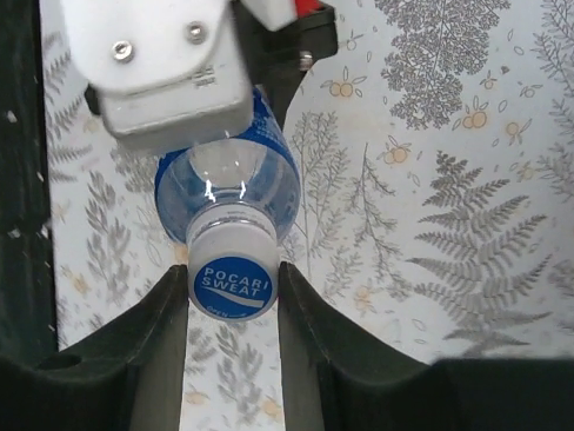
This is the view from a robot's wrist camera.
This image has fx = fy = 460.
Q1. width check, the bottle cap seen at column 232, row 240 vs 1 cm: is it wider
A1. yes

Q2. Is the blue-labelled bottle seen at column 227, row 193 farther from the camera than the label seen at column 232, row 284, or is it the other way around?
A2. It's the blue-labelled bottle.

